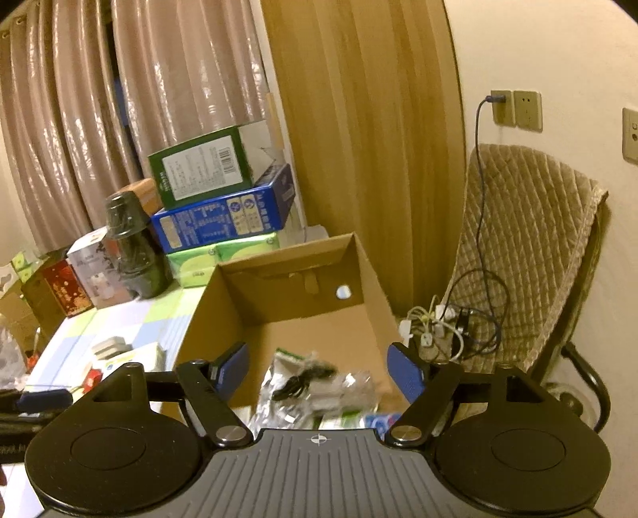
larger camera distance point x=180, y=265 or point x=295, y=416: Point x=180, y=265
point x=538, y=228 camera depth: 48 cm
point x=278, y=49 to point x=429, y=403 dist: 76 cm
which nearer point x=98, y=91 or point x=429, y=403: Point x=429, y=403
point x=569, y=346 distance from viewpoint: 33 cm
depth at point x=278, y=49: 56 cm
point x=569, y=346 to point x=180, y=265 dist: 76 cm
dist point x=295, y=416 to point x=98, y=91: 182 cm
